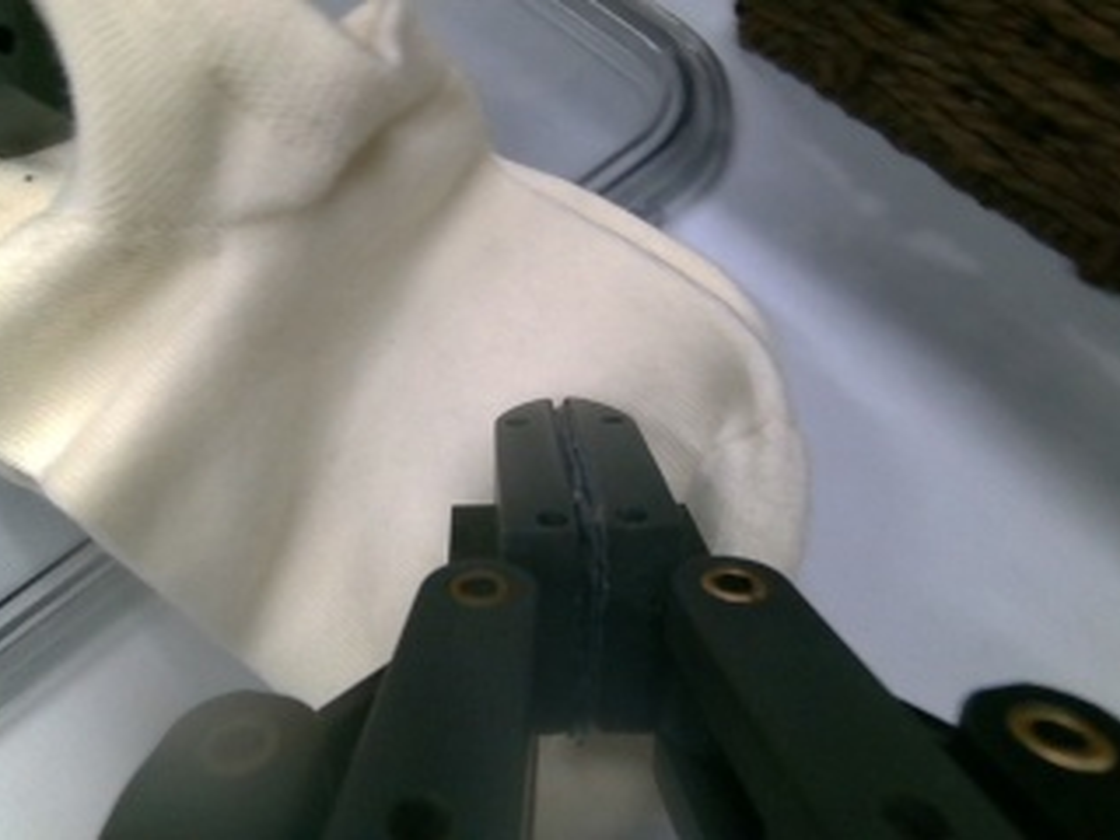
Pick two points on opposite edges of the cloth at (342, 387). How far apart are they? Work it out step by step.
True size ≈ 7.1 cm
Edges: (184, 606), (506, 161)
Apparent size = √((506 - 184)² + (606 - 161)²) = 549 px
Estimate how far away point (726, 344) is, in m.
0.10
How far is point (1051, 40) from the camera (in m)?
0.11
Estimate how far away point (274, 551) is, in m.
0.09
